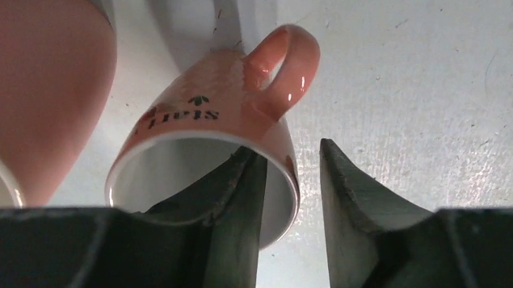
| depth to the peach mug at (217, 112) (cm) | 12 |
| the peach mug at (217, 112) horizontal side vs hand | left |
